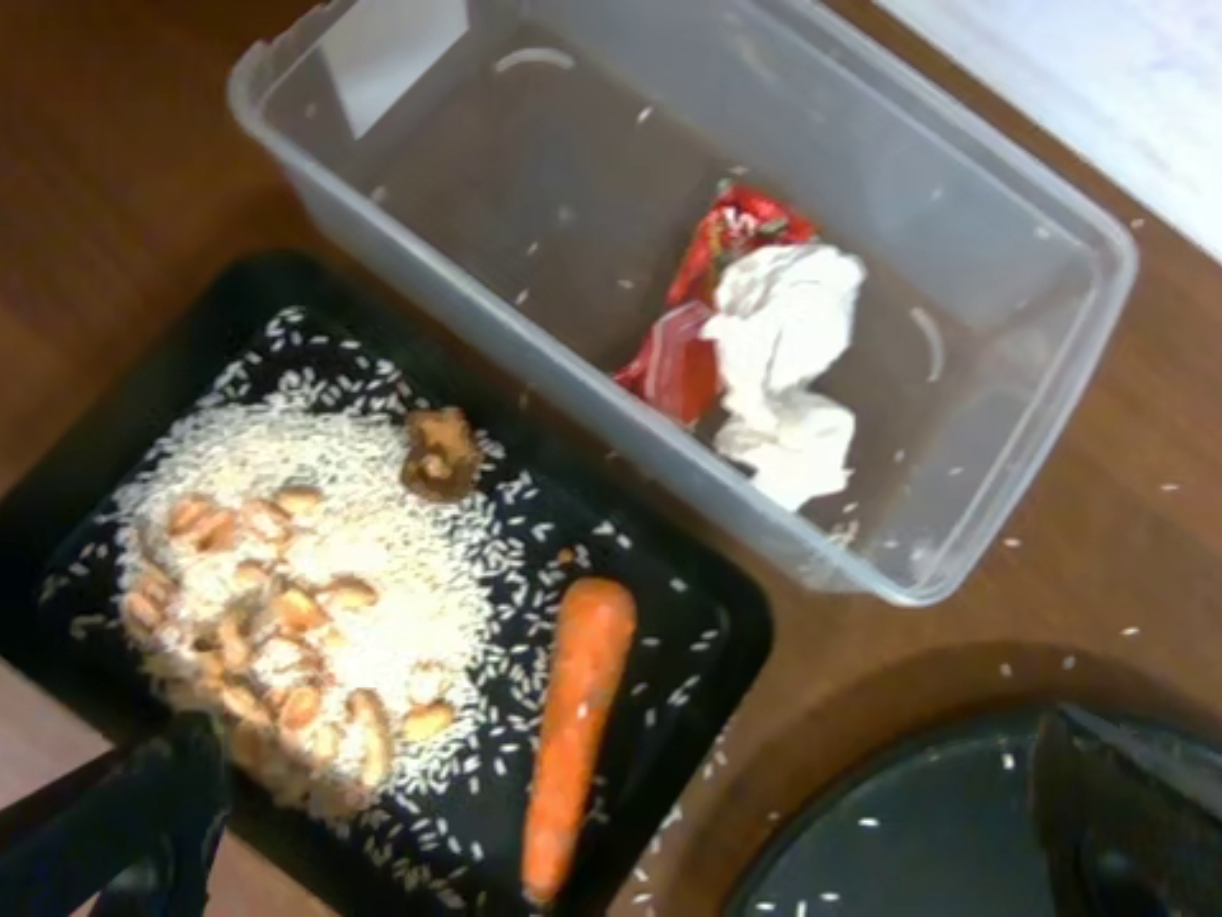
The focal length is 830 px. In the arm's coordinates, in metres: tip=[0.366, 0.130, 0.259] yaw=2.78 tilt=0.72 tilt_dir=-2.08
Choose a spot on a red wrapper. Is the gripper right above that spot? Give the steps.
Red wrapper: pixel (706, 255)
Going straight down, the gripper lands at: (548, 698)
Gap right in the picture ≈ 0.068 m
Gap up in the picture ≈ 0.204 m
Picture right, in the arm's axes = (cos(yaw), sin(yaw)) = (cos(2.78), sin(2.78)) = (-0.935, 0.354)
Picture up, in the arm's axes = (-sin(yaw), cos(yaw)) = (-0.354, -0.935)
Move = gap right · picture right + gap up · picture up = 0.068 · (-0.935, 0.354) + 0.204 · (-0.354, -0.935) = (-0.136, -0.167) m
Goal = tip + move = (0.366, 0.130) + (-0.136, -0.167) = (0.230, -0.037) m
Length of the move = √((-0.136)² + (-0.167)²) = 0.215 m
Lined up (within 0.02 m)? 0.215 ≥ 0.02, so no
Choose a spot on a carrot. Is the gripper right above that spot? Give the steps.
Carrot: pixel (576, 739)
Going straight down, the gripper lands at: (548, 698)
Gap right in the picture ≈ 0.011 m
Gap up in the picture ≈ -0.016 m
Picture right, in the arm's axes = (cos(yaw), sin(yaw)) = (cos(2.78), sin(2.78)) = (-0.935, 0.354)
Picture up, in the arm's axes = (-sin(yaw), cos(yaw)) = (-0.354, -0.935)
Move = gap right · picture right + gap up · picture up = 0.011 · (-0.935, 0.354) + (-0.016) · (-0.354, -0.935) = (-0.005, 0.019) m
Goal = tip + move = (0.366, 0.130) + (-0.005, 0.019) = (0.361, 0.149) m
Length of the move = √((-0.005)² + 0.019²) = 0.01965 m
Lined up (within 0.02 m)? 0.01965 < 0.02, so yes
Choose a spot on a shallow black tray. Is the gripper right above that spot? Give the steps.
Shallow black tray: pixel (59, 510)
Going straight down, the gripper lands at: (548, 698)
Gap right in the picture ≈ -0.201 m
Gap up in the picture ≈ 0.070 m
Picture right, in the arm's axes = (cos(yaw), sin(yaw)) = (cos(2.78), sin(2.78)) = (-0.935, 0.354)
Picture up, in the arm's axes = (-sin(yaw), cos(yaw)) = (-0.354, -0.935)
Move = gap right · picture right + gap up · picture up = -0.201 · (-0.935, 0.354) + 0.070 · (-0.354, -0.935) = (0.163, -0.137) m
Goal = tip + move = (0.366, 0.130) + (0.163, -0.137) = (0.529, -0.007) m
Length of the move = √(0.163² + (-0.137)²) = 0.213 m
Lined up (within 0.02 m)? 0.213 ≥ 0.02, so no
